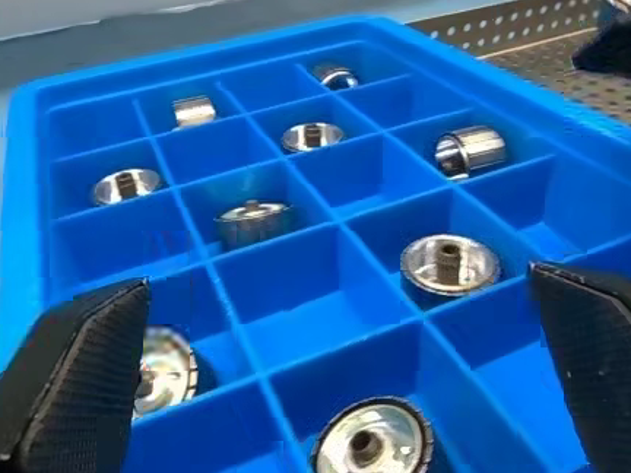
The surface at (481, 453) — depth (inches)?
About 6.5 inches

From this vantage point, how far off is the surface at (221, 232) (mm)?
About 247 millimeters

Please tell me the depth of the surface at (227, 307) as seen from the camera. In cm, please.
About 19.0 centimeters

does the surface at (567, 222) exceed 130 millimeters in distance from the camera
Yes

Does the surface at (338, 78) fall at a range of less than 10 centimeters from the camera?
No

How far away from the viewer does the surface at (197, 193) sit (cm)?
About 24.5 centimeters

